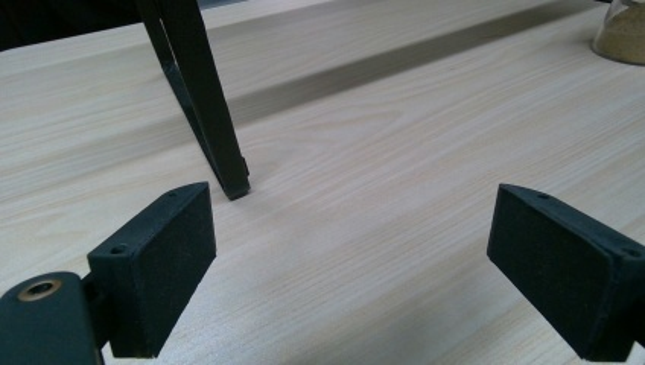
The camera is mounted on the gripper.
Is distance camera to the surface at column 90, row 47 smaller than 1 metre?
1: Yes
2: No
1
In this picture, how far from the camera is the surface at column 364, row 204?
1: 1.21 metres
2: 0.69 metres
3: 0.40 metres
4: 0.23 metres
4
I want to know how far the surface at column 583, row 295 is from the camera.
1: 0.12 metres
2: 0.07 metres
2
